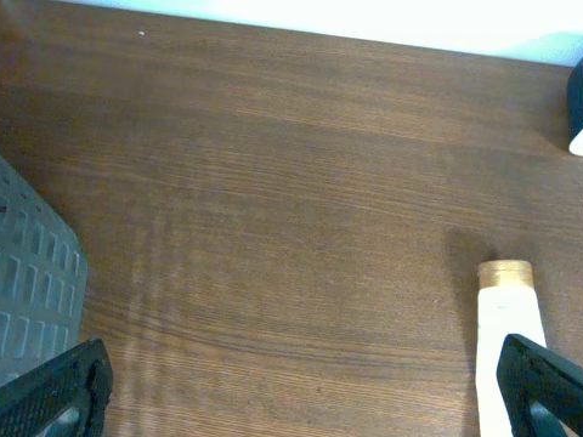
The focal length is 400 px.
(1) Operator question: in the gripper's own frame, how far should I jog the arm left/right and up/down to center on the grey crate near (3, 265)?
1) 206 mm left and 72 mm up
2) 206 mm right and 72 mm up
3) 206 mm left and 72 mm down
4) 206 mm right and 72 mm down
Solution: 3) 206 mm left and 72 mm down
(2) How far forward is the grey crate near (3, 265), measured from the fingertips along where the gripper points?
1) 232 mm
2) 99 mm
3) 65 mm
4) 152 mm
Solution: 4) 152 mm
